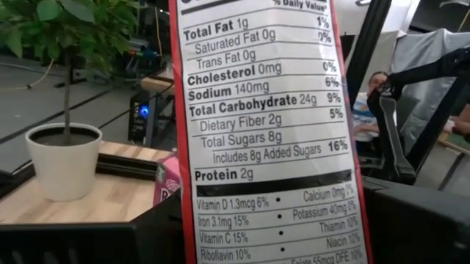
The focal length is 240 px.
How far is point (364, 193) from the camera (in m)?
0.069
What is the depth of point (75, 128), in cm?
55.0
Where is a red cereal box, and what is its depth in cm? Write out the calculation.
Pixel: (268, 132)
Endpoints: (177, 138), (351, 126)
Size in pixels = sqrt((351 - 177)^2 + (138 - 126)^2) = 174 px
Physical size: about 4.6 cm
Distance = focal length * physical size / size in pixels = 240 * 4.6 / 174 = 6.3 cm
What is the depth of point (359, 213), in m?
0.062
